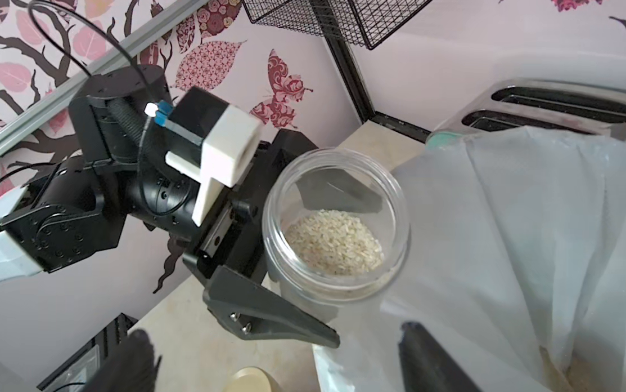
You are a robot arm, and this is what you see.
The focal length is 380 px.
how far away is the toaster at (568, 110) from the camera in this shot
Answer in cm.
It's roughly 48.1cm from the lens.
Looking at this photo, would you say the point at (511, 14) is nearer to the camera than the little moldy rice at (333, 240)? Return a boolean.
false
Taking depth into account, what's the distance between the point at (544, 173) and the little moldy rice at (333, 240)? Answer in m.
About 0.201m, straight-line.
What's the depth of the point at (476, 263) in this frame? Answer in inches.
15.6in or so.
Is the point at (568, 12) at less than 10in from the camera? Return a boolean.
false
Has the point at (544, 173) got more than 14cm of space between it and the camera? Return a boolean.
true
